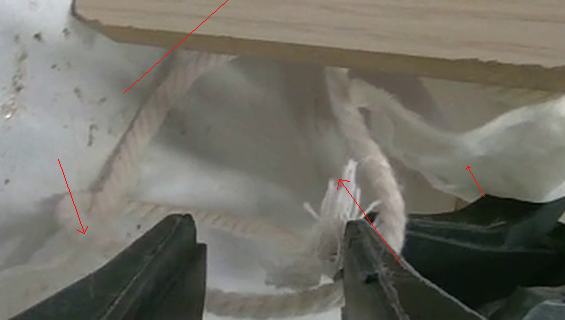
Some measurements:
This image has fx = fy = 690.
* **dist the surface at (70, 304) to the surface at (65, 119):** 0.096 meters
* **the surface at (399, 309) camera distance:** 0.091 meters
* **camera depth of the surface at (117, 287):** 0.100 meters
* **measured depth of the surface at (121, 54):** 0.195 meters
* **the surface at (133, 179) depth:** 0.204 meters
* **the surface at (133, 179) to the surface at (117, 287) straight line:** 0.107 meters
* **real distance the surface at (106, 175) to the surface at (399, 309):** 0.126 meters
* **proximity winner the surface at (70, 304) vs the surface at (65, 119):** the surface at (70, 304)
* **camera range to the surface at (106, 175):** 0.197 meters
